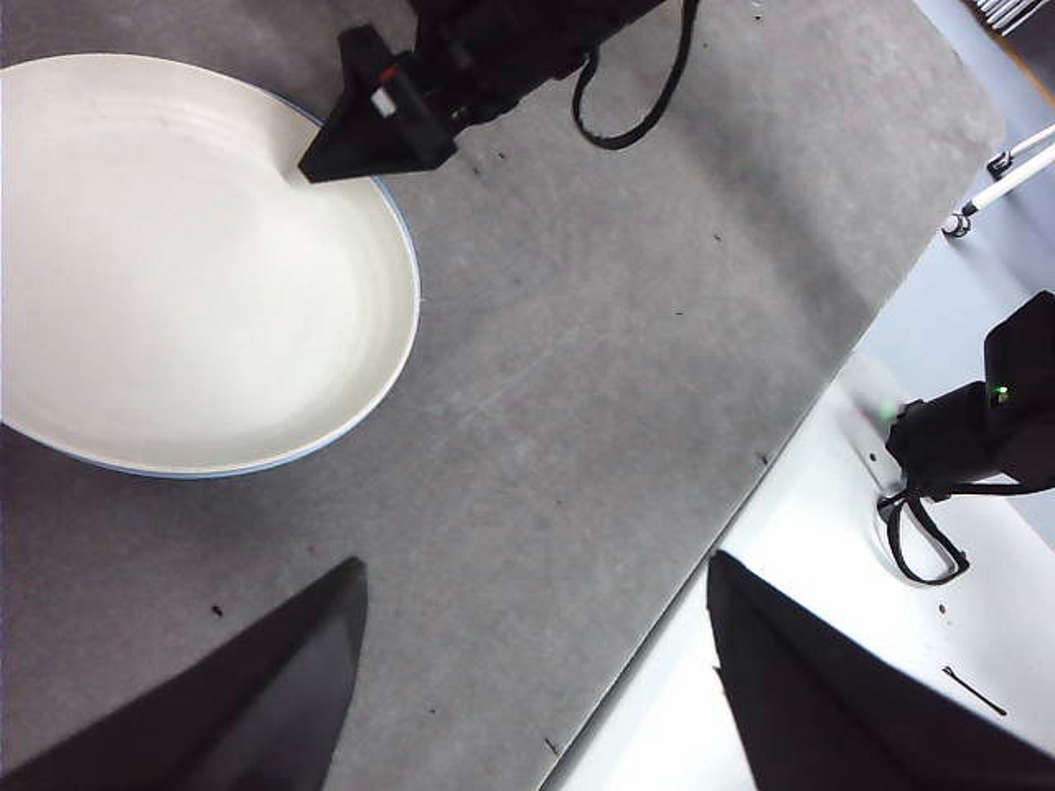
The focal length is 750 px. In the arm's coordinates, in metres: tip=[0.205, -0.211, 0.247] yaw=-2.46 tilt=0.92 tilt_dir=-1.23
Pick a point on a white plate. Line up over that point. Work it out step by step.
White plate: at (183, 266)
Going straight down, the gripper lands at: (323, 707)
Error right in the image ≈ -0.087 m
Error up in the image ≈ 0.169 m
Image right, in the arm's axes = (cos(yaw), sin(yaw)) = (cos(-2.46), sin(-2.46)) = (-0.777, -0.630)
Image up, in the arm's axes = (-sin(yaw), cos(yaw)) = (0.630, -0.777)
Move = error right × image right + error up × image up = -0.087 × (-0.777, -0.630) + 0.169 × (0.630, -0.777) = (0.174, -0.077) m
New position = tip + move = (0.205, -0.211) + (0.174, -0.077) = (0.379, -0.288) m
Length of the move = √(0.174² + (-0.077)²) = 0.190 m
Lined up to begin with (within 0.02 m)? 0.190 ≥ 0.02, so no
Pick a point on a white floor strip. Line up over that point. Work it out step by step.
White floor strip: at (825, 546)
Going straight down, the gripper lands at: (323, 707)
Error right in the image ≈ 0.291 m
Error up in the image ≈ 0.104 m
Image right, in the arm's axes = (cos(yaw), sin(yaw)) = (cos(-2.46), sin(-2.46)) = (-0.777, -0.630)
Image up, in the arm's axes = (-sin(yaw), cos(yaw)) = (0.630, -0.777)
Move = error right × image right + error up × image up = 0.291 × (-0.777, -0.630) + 0.104 × (0.630, -0.777) = (-0.161, -0.264) m
New position = tip + move = (0.205, -0.211) + (-0.161, -0.264) = (0.044, -0.475) m
Length of the move = √((-0.161)² + (-0.264)²) = 0.309 m
Lined up to begin with (within 0.02 m)? 0.309 ≥ 0.02, so no
